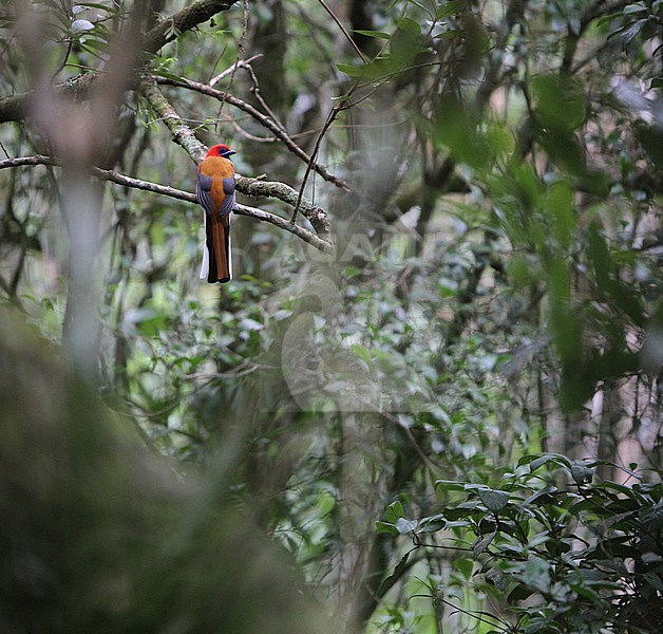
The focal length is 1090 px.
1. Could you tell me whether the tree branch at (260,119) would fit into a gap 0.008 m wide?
No.
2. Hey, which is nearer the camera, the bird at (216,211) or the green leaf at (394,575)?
green leaf
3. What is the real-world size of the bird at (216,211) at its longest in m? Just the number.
0.32
